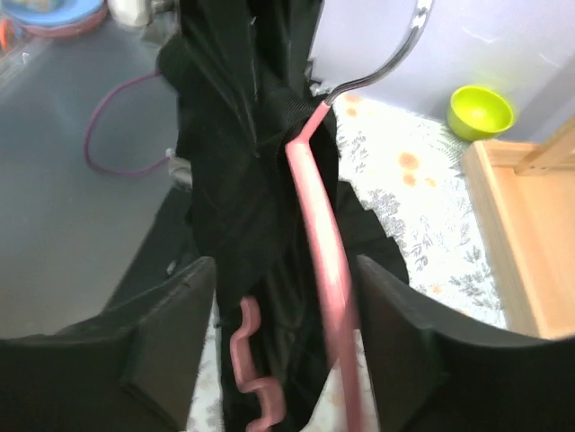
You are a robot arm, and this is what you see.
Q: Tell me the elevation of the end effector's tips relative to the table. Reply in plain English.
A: The tips are 336 mm up.
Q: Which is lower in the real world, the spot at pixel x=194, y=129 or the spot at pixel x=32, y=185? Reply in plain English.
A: It's the spot at pixel x=32, y=185.
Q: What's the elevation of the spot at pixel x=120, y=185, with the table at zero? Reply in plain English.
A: It's 0 mm up.
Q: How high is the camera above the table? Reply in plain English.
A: It's 476 mm up.
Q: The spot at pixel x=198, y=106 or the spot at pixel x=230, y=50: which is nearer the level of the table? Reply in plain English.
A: The spot at pixel x=198, y=106 is lower.
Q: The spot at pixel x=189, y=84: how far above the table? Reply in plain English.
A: It's 326 mm up.
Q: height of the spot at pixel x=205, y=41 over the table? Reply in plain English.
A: Its height is 358 mm.
